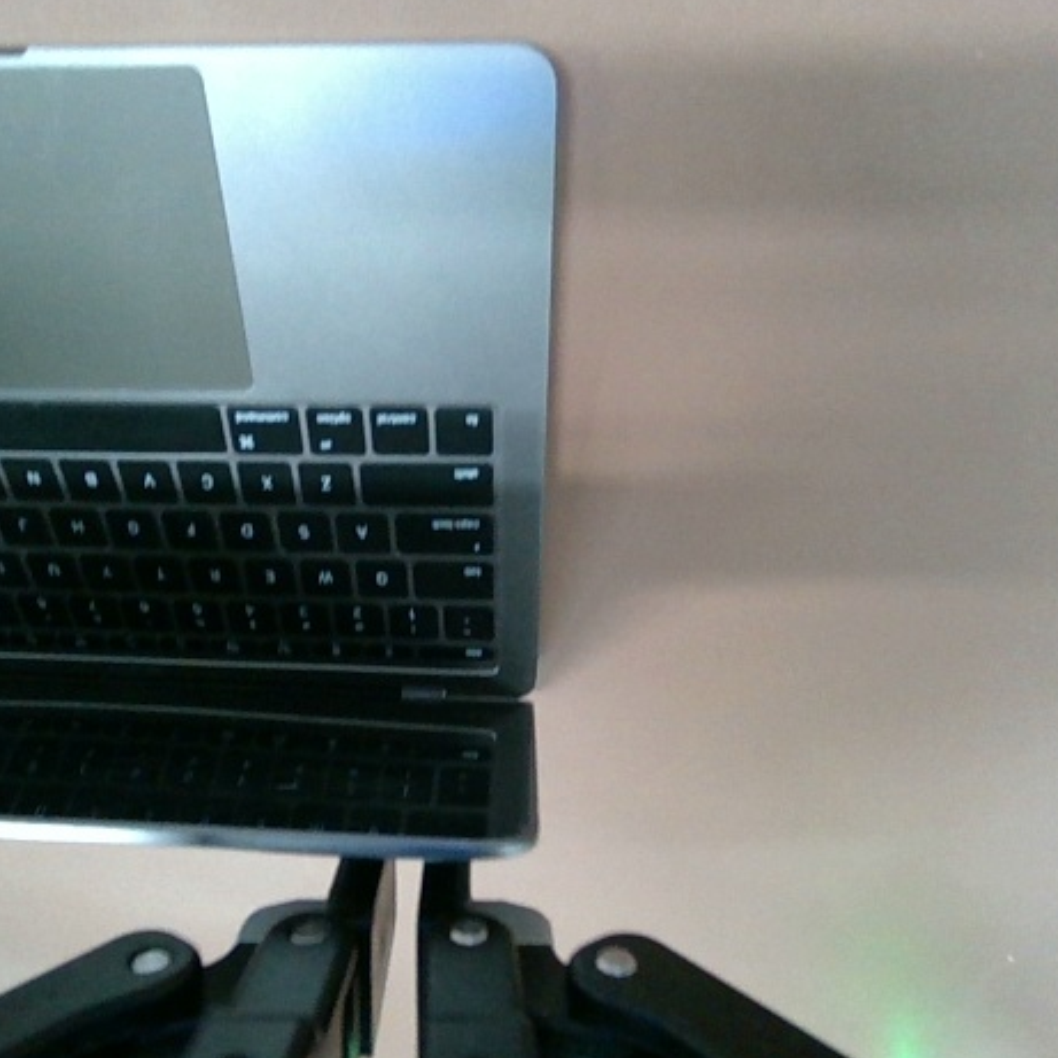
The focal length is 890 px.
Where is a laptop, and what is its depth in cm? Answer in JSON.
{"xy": [143, 354], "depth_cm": 25.3}
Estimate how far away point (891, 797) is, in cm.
35.6
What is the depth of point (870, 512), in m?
0.28
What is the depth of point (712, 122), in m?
0.22
